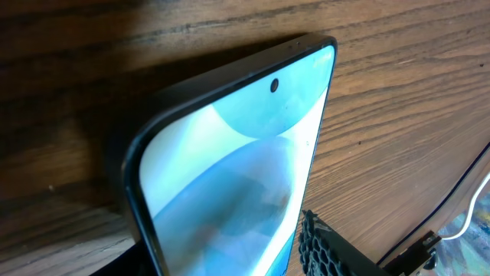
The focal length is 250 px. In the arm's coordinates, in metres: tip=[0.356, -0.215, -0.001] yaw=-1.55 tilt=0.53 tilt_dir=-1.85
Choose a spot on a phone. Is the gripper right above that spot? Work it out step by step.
Phone: pixel (211, 150)
Going straight down, the gripper lands at: (243, 226)
Offset right in the picture ≈ -0.011 m
Offset up in the picture ≈ 0.044 m
Picture right, in the arm's axes = (cos(yaw), sin(yaw)) = (cos(-1.55), sin(-1.55)) = (0.021, -1.000)
Picture up, in the arm's axes = (-sin(yaw), cos(yaw)) = (1.000, 0.021)
Move = offset right * picture right + offset up * picture up = -0.011 * (0.021, -1.000) + 0.044 * (1.000, 0.021) = (0.044, 0.012) m
Target = tip + move = (0.356, -0.215) + (0.044, 0.012) = (0.400, -0.203) m
Distance to move = sqrt(0.044^2 + 0.012^2) = 0.046 m
Lined up (within 0.02 m)? 0.046 >= 0.02, so no
